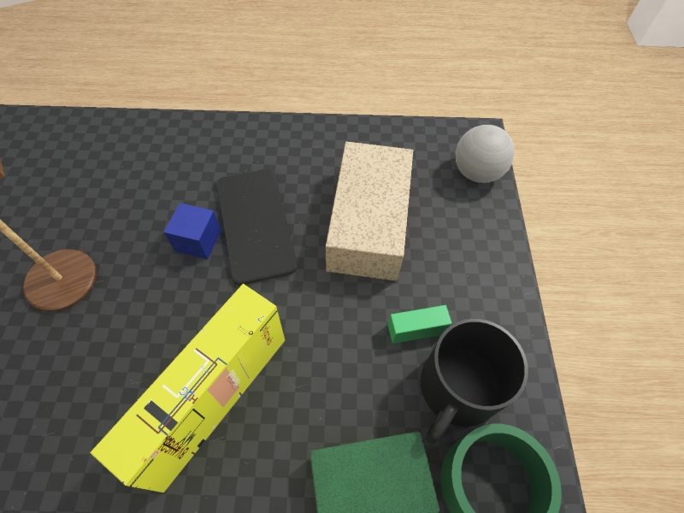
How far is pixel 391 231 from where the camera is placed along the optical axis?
50.4 cm

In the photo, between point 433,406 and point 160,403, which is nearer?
point 160,403

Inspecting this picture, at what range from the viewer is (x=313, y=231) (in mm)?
570

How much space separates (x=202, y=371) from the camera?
38.8 centimetres

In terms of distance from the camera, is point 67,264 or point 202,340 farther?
point 67,264

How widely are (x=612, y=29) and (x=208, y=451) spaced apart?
2.674 metres

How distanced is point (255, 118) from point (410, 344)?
0.392m

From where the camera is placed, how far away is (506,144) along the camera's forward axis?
55.9 cm

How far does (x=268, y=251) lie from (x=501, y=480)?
339 millimetres

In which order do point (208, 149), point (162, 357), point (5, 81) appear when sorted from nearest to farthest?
1. point (162, 357)
2. point (208, 149)
3. point (5, 81)

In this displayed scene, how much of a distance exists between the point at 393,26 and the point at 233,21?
0.778m

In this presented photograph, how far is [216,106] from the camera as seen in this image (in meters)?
1.957

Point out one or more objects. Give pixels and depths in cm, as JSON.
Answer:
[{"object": "cube", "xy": [192, 231], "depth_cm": 51.8}, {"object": "mug", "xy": [472, 374], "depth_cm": 48.0}, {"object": "box", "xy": [370, 212], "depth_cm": 51.6}]

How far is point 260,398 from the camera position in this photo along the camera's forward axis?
0.469 metres

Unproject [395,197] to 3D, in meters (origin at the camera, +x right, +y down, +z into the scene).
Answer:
(0.061, -0.067, 0.527)

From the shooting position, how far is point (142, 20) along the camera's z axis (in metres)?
2.246

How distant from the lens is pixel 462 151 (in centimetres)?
57.3

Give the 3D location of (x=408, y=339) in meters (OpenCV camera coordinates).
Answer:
(0.071, 0.088, 0.495)
